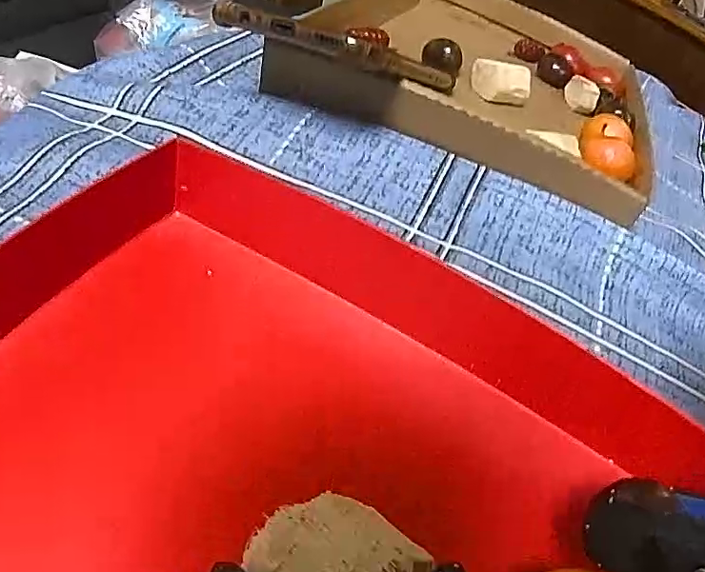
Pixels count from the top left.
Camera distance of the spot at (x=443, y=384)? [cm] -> Estimated at 18.5 cm.
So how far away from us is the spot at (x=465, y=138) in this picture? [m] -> Estimated at 0.270 m.
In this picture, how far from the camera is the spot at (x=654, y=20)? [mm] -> About 687 mm.
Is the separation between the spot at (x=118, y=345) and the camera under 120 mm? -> No.
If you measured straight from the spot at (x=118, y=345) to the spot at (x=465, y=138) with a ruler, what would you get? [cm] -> approx 18.2 cm
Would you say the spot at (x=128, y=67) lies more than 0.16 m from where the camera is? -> Yes.
